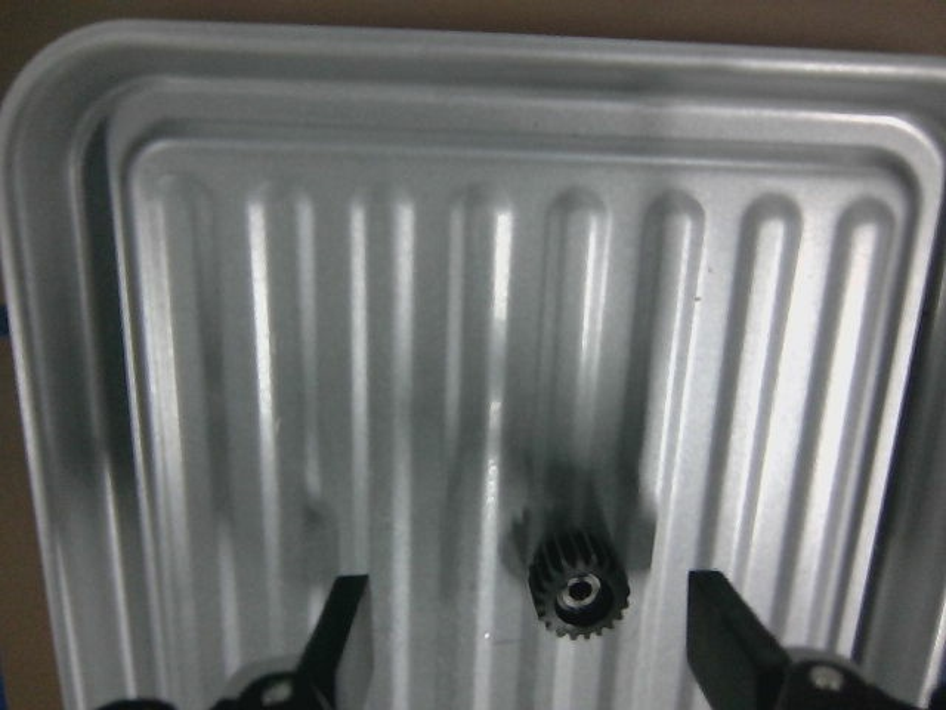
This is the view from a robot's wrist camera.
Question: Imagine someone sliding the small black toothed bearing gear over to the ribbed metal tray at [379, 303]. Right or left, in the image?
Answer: Left

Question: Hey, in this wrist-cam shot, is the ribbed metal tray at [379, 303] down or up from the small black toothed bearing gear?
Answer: Up

